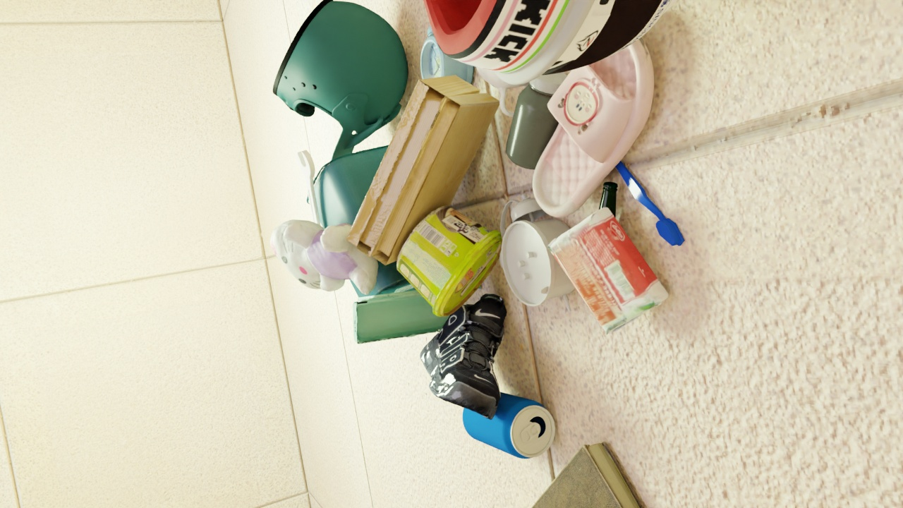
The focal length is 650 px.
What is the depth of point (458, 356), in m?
0.870
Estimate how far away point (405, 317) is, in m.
0.966
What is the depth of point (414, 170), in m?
0.839
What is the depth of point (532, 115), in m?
0.719
